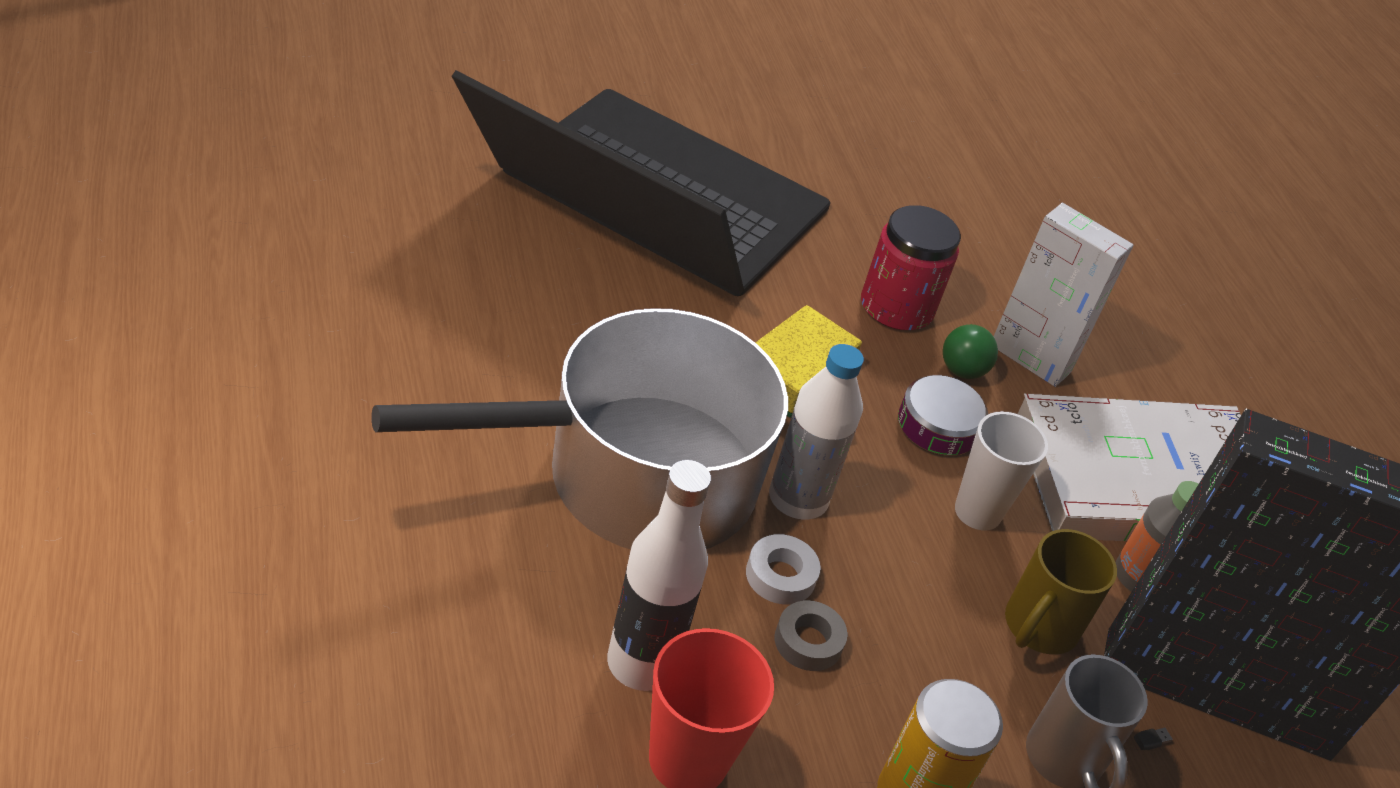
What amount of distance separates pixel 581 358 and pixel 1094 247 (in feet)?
1.699

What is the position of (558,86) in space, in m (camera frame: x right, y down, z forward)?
(-0.172, -0.374, 1.788)

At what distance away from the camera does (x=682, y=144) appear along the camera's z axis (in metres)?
1.727

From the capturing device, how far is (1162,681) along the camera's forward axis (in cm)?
127.5

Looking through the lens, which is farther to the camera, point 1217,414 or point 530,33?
point 530,33

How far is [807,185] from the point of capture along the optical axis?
173.3 centimetres

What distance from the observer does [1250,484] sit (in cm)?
111.0

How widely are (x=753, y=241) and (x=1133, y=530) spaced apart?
511 millimetres

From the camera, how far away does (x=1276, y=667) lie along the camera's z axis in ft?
4.004

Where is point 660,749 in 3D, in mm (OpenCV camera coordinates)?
(-30, 268, 1108)

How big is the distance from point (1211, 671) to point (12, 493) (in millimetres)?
1019

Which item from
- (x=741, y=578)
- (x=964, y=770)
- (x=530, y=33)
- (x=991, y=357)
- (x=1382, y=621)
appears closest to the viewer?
(x=964, y=770)

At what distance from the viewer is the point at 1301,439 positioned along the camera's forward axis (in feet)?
3.658

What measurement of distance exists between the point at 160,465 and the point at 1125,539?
0.889 metres

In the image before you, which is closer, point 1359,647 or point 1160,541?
point 1359,647

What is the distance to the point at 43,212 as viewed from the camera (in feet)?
4.833

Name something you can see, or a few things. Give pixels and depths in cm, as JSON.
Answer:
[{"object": "bottle", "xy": [661, 579], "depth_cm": 110.0}, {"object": "can", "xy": [941, 415], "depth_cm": 144.1}]

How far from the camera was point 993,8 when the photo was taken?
2.120 meters
